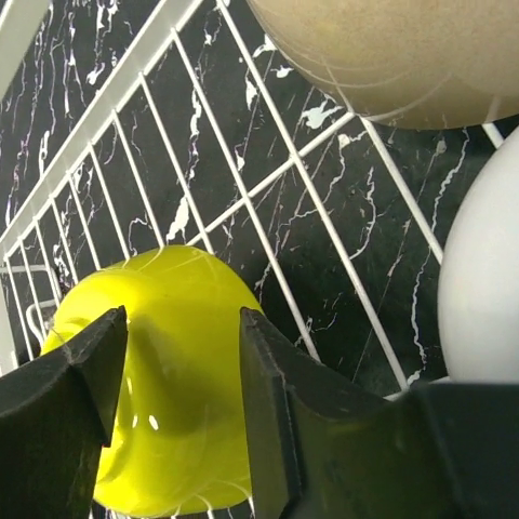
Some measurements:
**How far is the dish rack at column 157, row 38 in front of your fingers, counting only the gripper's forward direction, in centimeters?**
around 12 cm

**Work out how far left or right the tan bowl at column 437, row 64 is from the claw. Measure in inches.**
right by 2 in

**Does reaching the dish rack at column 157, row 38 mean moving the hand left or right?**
left

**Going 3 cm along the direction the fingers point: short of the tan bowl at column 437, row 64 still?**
nope

